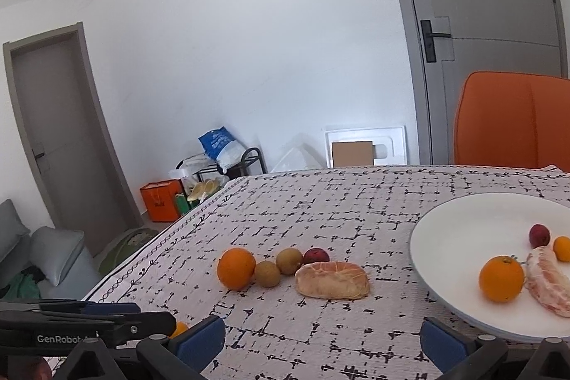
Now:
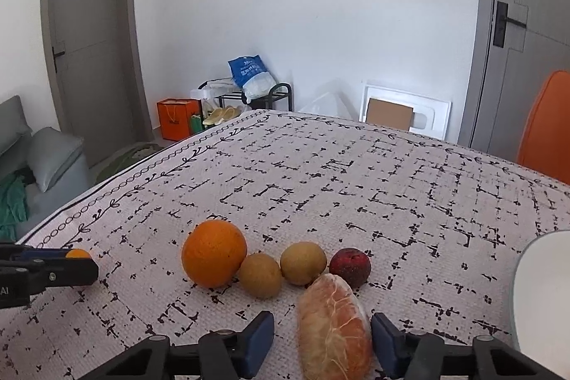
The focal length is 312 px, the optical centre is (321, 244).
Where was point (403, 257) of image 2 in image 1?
[352, 246]
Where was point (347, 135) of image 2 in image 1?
[309, 182]
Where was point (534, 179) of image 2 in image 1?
[456, 171]
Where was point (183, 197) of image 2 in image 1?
[204, 247]
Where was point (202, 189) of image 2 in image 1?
[215, 240]
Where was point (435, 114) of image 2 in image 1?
[393, 142]
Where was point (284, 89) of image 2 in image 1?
[254, 153]
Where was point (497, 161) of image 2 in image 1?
[425, 168]
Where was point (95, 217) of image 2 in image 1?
[141, 274]
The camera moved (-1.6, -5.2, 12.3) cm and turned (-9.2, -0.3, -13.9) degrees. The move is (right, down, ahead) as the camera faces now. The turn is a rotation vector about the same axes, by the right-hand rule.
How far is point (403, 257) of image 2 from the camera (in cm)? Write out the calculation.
Same point in image 1: (352, 246)
Lens distortion: small
Without the rotation = (352, 246) rotated by (9.2, 0.3, 13.9) degrees = (359, 204)
Shift in y = 204 - 257 = -53 px
Pixels from centre = 204 - 244 = -40 px
Depth = (focal length · move down - pixels from centre · move ahead) / shift = (312 · (-5.2) - (-40) · 12.3) / (-53) = (-1622.4 - (-492)) / (-53) = -1130.4 / (-53) = 21.3 cm
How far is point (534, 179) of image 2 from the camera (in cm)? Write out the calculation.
Same point in image 1: (456, 171)
Lens distortion: too large to triangulate
Estimated depth ≈ 31.6 cm
